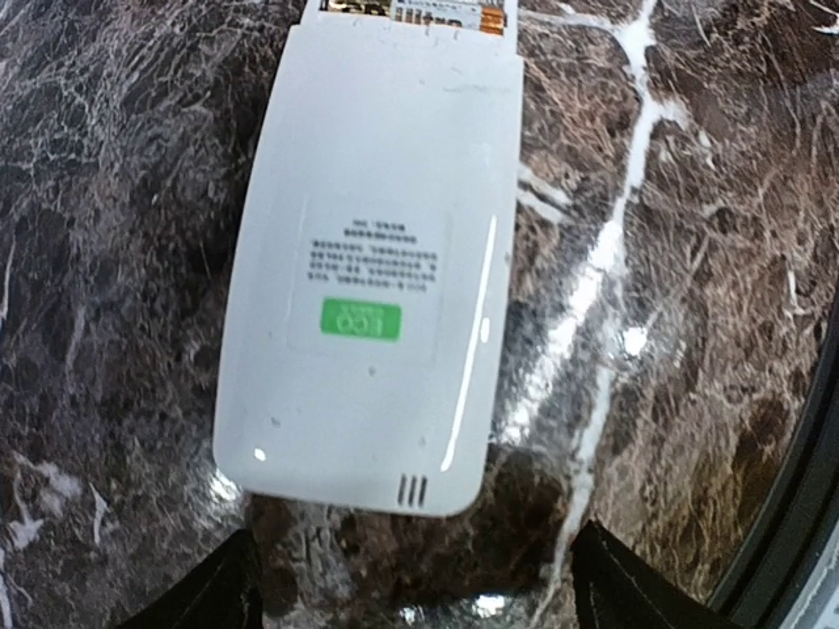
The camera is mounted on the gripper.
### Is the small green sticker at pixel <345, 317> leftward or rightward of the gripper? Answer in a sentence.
The lateral correction needed for the small green sticker at pixel <345, 317> is to the left.

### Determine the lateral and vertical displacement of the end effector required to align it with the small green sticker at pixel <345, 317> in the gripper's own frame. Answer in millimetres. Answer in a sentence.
To line the gripper up with the small green sticker at pixel <345, 317> in its own frame, it should move 14 mm left and 53 mm up.

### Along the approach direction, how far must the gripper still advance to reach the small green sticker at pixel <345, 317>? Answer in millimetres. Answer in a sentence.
Ignoring sideways offset, the small green sticker at pixel <345, 317> is ahead of the fingertips along the approach axis by 13 mm.

